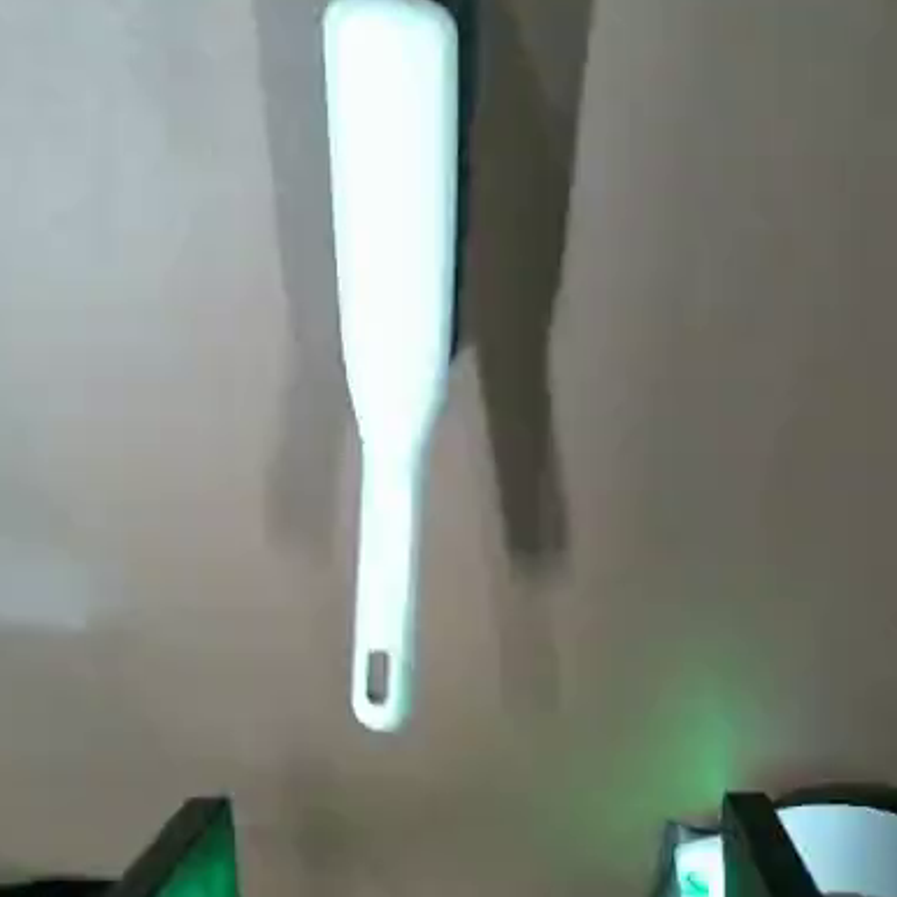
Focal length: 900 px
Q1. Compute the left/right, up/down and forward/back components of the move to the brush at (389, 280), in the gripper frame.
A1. Left: 1.6 inches, then up: 4.2 inches, then forward: 5.9 inches

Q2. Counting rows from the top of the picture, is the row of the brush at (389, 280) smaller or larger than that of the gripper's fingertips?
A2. Smaller

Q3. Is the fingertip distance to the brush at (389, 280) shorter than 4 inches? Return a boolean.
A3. False

